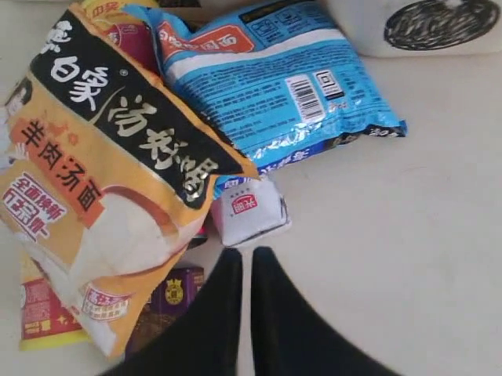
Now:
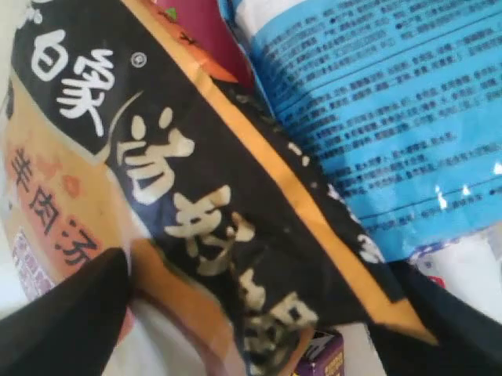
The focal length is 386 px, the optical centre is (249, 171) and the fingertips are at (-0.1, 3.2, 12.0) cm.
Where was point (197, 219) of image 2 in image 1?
[159, 139]
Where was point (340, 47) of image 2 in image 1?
[218, 85]
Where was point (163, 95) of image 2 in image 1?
[136, 89]
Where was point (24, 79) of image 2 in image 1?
[44, 81]
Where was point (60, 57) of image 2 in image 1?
[73, 70]
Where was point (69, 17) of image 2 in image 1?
[80, 50]
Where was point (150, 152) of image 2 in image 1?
[132, 112]
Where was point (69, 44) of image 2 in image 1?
[80, 63]
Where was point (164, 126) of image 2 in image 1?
[138, 102]
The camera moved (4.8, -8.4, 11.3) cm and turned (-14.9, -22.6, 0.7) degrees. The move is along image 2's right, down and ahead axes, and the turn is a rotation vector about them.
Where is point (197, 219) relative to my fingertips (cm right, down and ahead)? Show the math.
Same point in image 1: (159, 139)
Lens distortion: small
With the camera's turn undone = (159, 139) rotated by (14.9, 22.6, -0.7) degrees = (313, 33)
Disparity in y = 33 - 219 = -186 px
Pixels from centre = 33 - 171 = -138 px
Depth = (focal length · move down - pixels from centre · move ahead) / disparity = (386 · (-8.4) - (-138) · 11.3) / (-186) = (-3242.4 - (-1559.4)) / (-186) = -1683 / (-186) = 9.0 cm
Right of the camera = (x - centre x) · depth / focal length = (197 - 249) · 9.0 / 386 = -1.2 cm
Down from the camera = (y - centre y) · depth / focal length = (219 - 171) · 9.0 / 386 = 1.1 cm
From the fingertips = (right, down, depth) - fingertips = (-1.2, 1.1, 9.0) - (-0.1, 3.2, 12.0) = (-1.1, -2.1, -3.0) cm
Between the fingers? no
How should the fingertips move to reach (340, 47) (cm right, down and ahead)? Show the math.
Same point in image 1: (218, 85)
Lens distortion: small
With the camera's turn undone = (218, 85) rotated by (14.9, 22.6, -0.7) degrees = (378, -39)
Disparity in y = -39 - 47 = -86 px
Pixels from centre = -39 - 171 = -210 px
Depth = (focal length · move down - pixels from centre · move ahead) / disparity = (386 · (-8.4) - (-210) · 11.3) / (-86) = (-3242.4 - (-2373)) / (-86) = -869.4 / (-86) = 10.1 cm
Right of the camera = (x - centre x) · depth / focal length = (340 - 249) · 10.1 / 386 = 2.4 cm
Down from the camera = (y - centre y) · depth / focal length = (47 - 171) · 10.1 / 386 = -3.2 cm
From the fingertips = (right, down, depth) - fingertips = (2.4, -3.2, 10.1) - (-0.1, 3.2, 12.0) = (2.5, -6.4, -1.9) cm
Between the fingers? no
